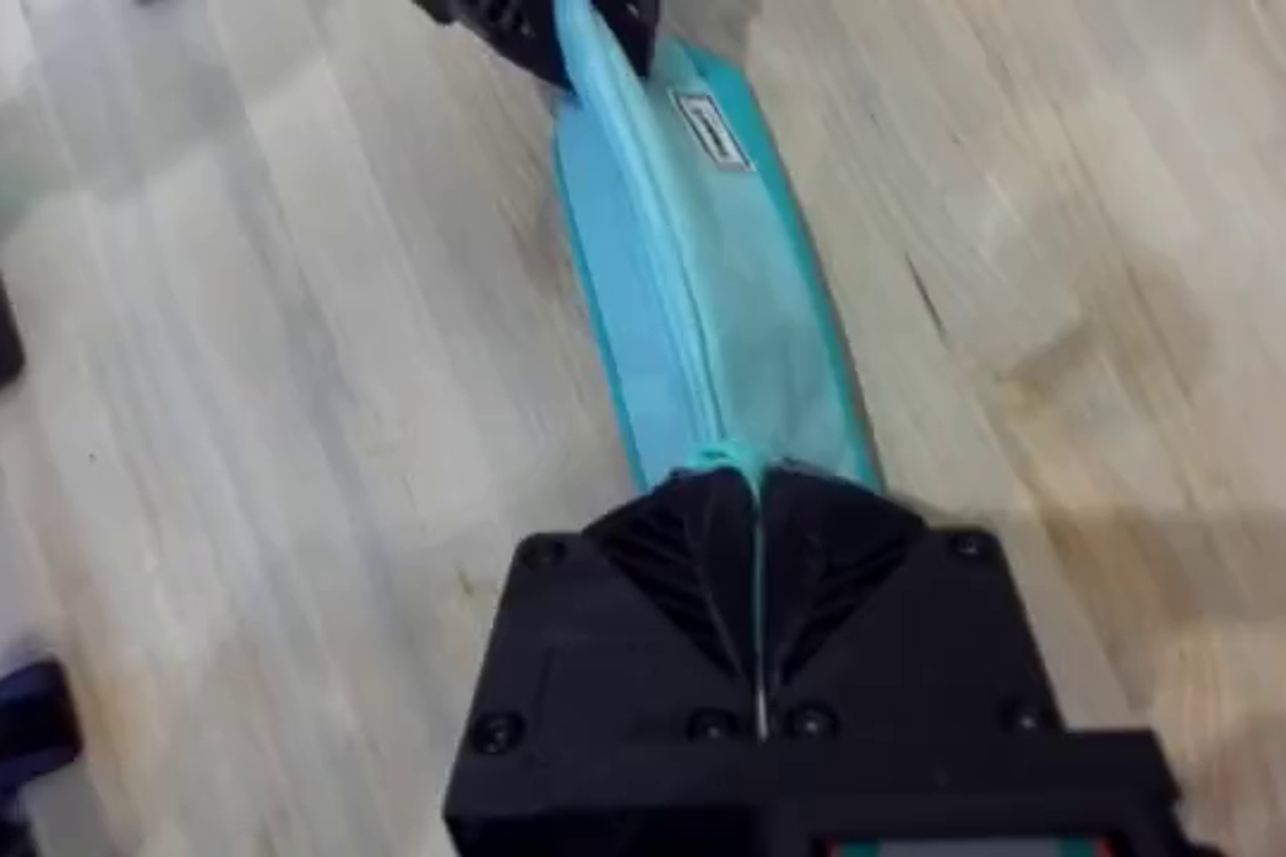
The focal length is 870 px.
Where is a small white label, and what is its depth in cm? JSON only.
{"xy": [701, 110], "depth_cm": 29.3}
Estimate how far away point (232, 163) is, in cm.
38.6
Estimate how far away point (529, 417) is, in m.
0.347
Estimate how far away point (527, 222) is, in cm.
35.2
